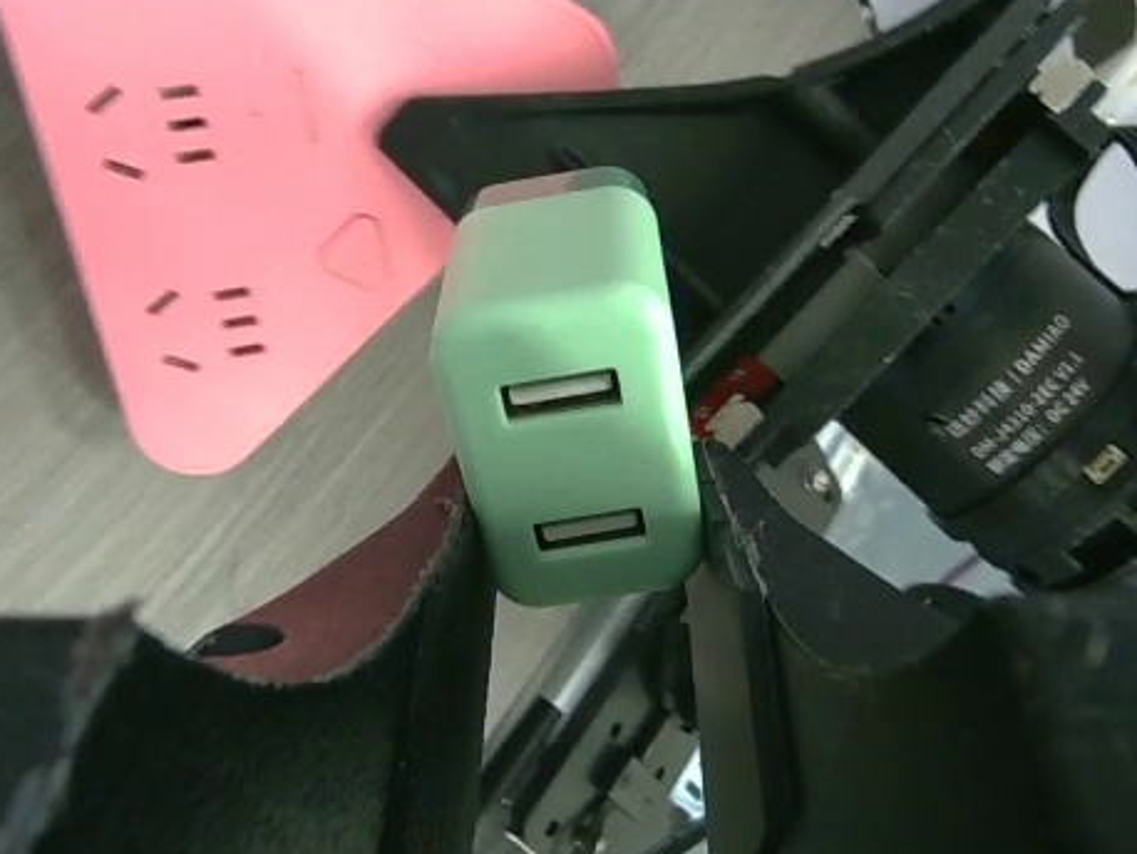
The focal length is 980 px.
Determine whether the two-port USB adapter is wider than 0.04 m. No
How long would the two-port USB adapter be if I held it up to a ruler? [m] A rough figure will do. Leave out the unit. 0.05
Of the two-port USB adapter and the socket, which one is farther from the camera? socket
